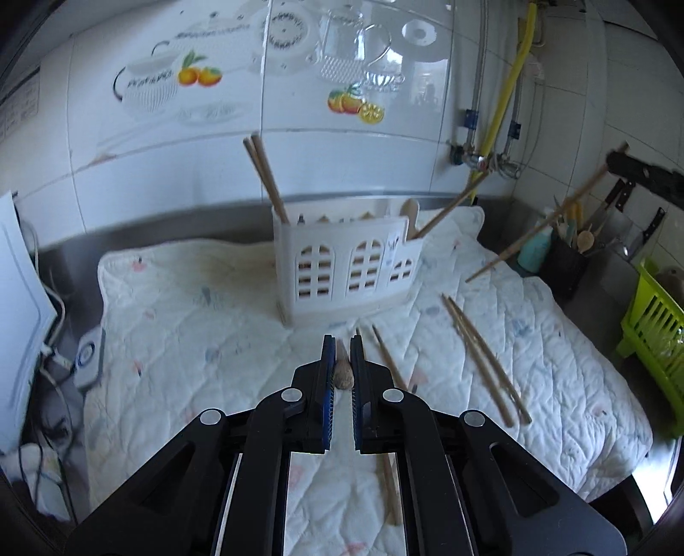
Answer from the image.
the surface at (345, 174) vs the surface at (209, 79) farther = the surface at (345, 174)
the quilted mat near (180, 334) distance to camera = 29.5 cm
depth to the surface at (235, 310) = 34.6 cm
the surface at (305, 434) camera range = 6.5 cm
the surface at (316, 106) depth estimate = 34.1 cm
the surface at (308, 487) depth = 17.4 cm
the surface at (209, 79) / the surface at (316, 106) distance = 17.1 cm
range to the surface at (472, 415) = 6.4 cm
